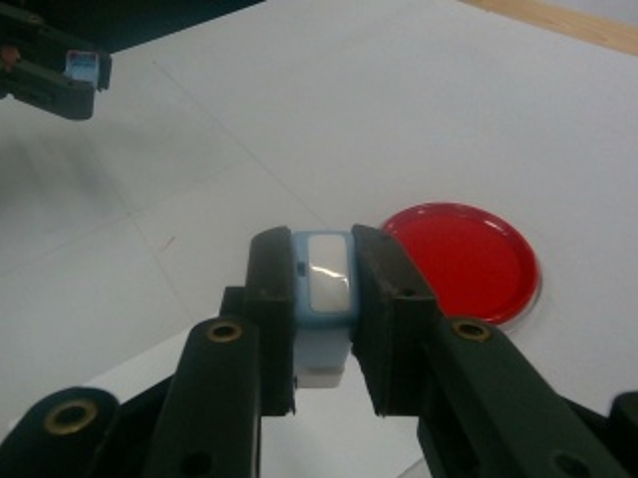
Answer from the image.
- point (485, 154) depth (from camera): 287 mm
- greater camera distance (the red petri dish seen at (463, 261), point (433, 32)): point (433, 32)
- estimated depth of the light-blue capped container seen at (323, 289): 91 mm
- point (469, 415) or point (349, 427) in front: point (469, 415)
